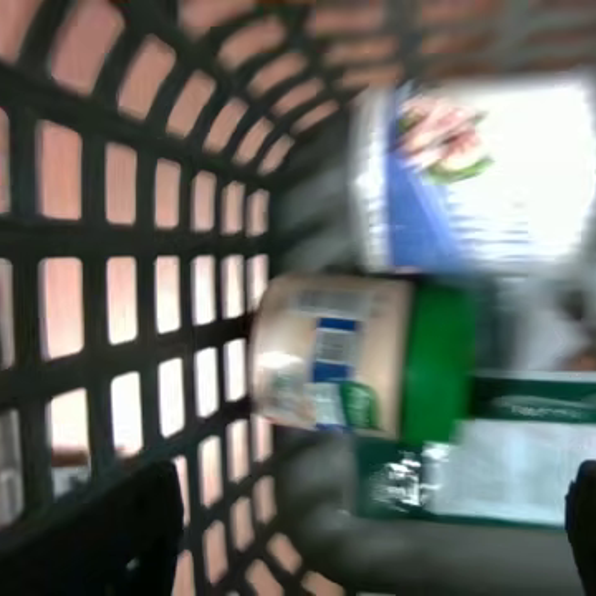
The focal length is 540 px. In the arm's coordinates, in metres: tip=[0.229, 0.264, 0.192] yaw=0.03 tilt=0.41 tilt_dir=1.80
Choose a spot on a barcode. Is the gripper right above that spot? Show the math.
Barcode: at (320, 303)
Spot straight below the gripper: (394, 375)
Error right in the image ≈ -0.029 m
Error up in the image ≈ 0.025 m
Image right, in the arm's axes = (cos(yaw), sin(yaw)) = (cos(0.03), sin(0.03)) = (1.000, 0.030)
Image up, in the arm's axes = (-sin(yaw), cos(yaw)) = (-0.030, 1.000)
Move = error right × image right + error up × image up = -0.029 × (1.000, 0.030) + 0.025 × (-0.030, 1.000) = (-0.030, 0.024) m
Target = tip + move = (0.229, 0.264) + (-0.030, 0.024) = (0.199, 0.288) m
Length of the move = √((-0.030)² + 0.024²) = 0.038 m
Lined up (within 0.02 m)? 0.038 ≥ 0.02, so no
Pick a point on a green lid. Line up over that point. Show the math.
Green lid: at (441, 345)
Spot straight below the gripper: (394, 375)
Error right in the image ≈ 0.017 m
Error up in the image ≈ 0.011 m
Image right, in the arm's axes = (cos(yaw), sin(yaw)) = (cos(0.03), sin(0.03)) = (1.000, 0.030)
Image up, in the arm's axes = (-sin(yaw), cos(yaw)) = (-0.030, 1.000)
Move = error right × image right + error up × image up = 0.017 × (1.000, 0.030) + 0.011 × (-0.030, 1.000) = (0.017, 0.012) m
Target = tip + move = (0.229, 0.264) + (0.017, 0.012) = (0.246, 0.276) m
Length of the move = √(0.017² + 0.012²) = 0.021 m
Already lined up (within 0.02 m)? 0.021 ≥ 0.02, so no
